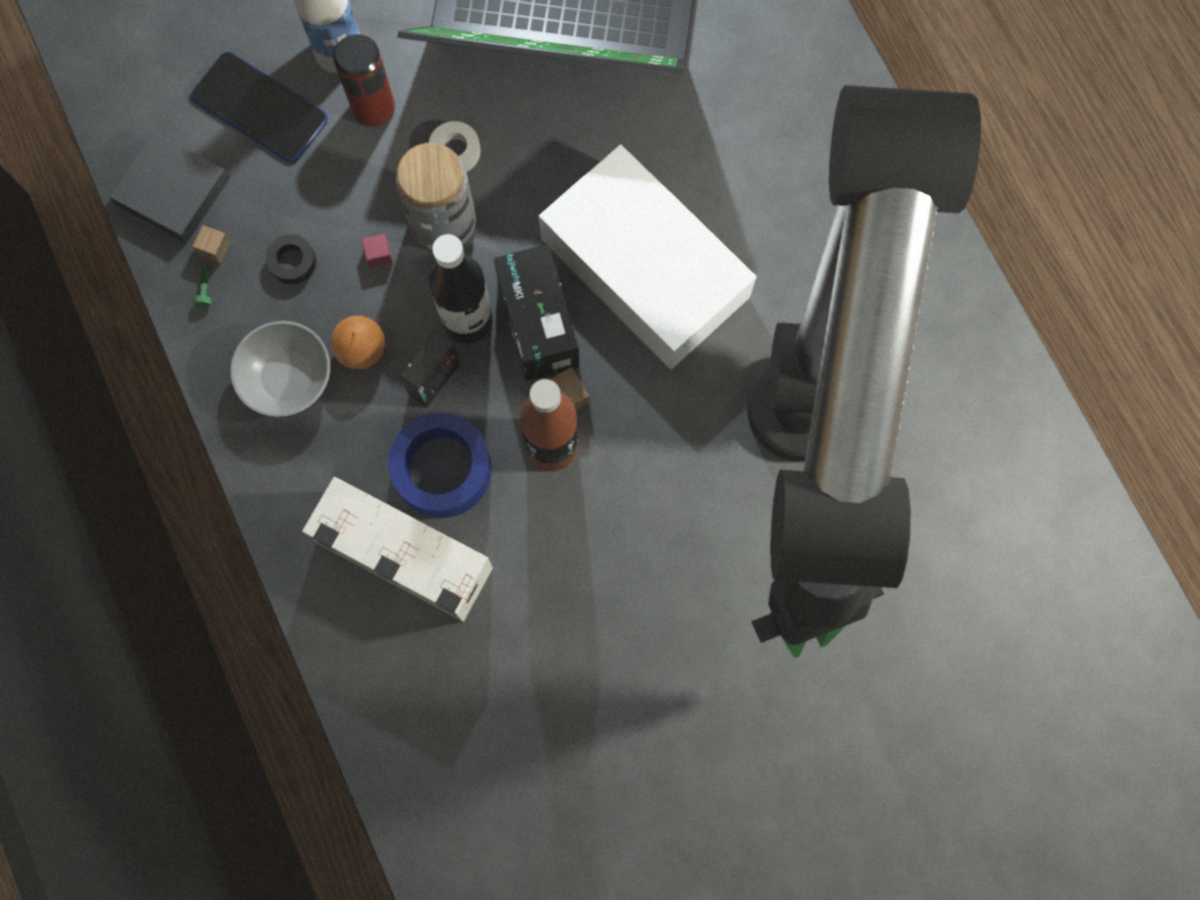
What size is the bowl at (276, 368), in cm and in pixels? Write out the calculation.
True size ≈ 11.1 cm
Endpoints: (231, 368), (329, 368)
Apparent size = 329 - 231 = 98 px
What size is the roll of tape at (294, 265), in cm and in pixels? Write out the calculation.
True size ≈ 6.0 cm
Endpoints: (280, 237), (302, 281)
Apparent size = √((302 - 280)² + (281 - 237)²) = 49 px
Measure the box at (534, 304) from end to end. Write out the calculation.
True size ≈ 14.4 cm
Endpoints: (520, 251), (554, 373)
Apparent size = √((554 - 520)² + (373 - 251)²) = 127 px
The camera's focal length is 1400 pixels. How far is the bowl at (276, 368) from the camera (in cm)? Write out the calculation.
Distance from the camera = focal length · true size / apparent size = 1400 · 11.1 / 98 = 158.6 cm
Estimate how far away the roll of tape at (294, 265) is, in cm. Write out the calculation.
Distance from the camera = focal length · true size / apparent size = 1400 · 6.0 / 49 = 171.4 cm
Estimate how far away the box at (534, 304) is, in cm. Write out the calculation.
Distance from the camera = focal length · true size / apparent size = 1400 · 14.4 / 127 = 158.7 cm
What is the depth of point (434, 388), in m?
1.603
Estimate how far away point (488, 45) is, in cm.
153.7
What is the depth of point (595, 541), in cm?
159.3
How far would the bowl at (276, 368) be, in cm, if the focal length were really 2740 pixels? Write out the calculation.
Distance from the camera = focal length · true size / apparent size = 2740 · 11.1 / 98 = 310.3 cm
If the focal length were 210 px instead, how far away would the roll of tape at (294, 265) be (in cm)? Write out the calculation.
Distance from the camera = focal length · true size / apparent size = 210 · 6.0 / 49 = 25.7 cm
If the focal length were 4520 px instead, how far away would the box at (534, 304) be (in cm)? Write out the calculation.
Distance from the camera = focal length · true size / apparent size = 4520 · 14.4 / 127 = 512.5 cm
